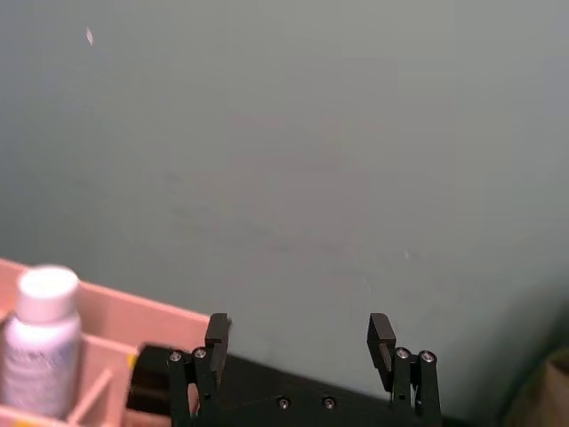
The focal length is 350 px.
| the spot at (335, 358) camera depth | 497 millimetres |
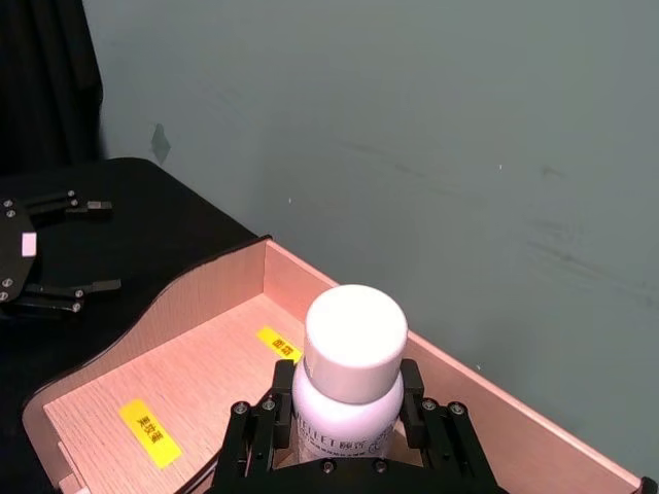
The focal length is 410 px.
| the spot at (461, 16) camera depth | 312 millimetres |
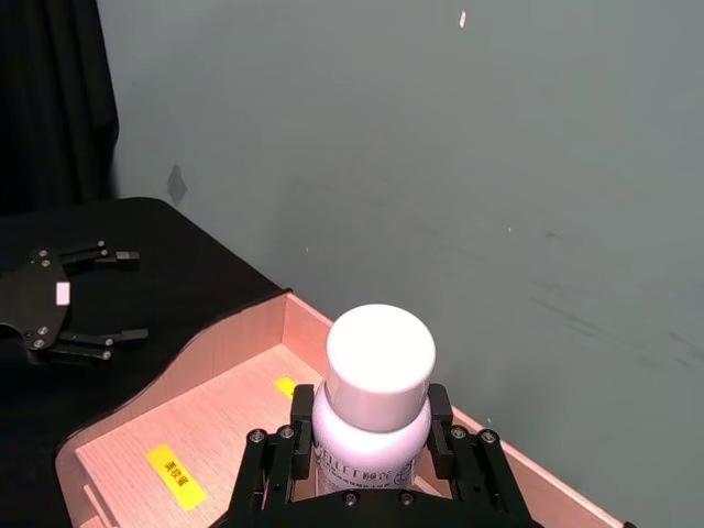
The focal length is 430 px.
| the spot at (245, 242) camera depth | 660 millimetres |
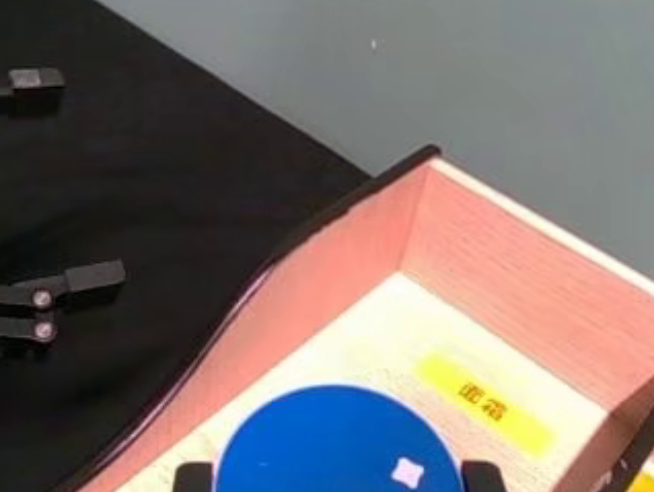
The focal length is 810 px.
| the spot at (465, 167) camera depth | 465 millimetres |
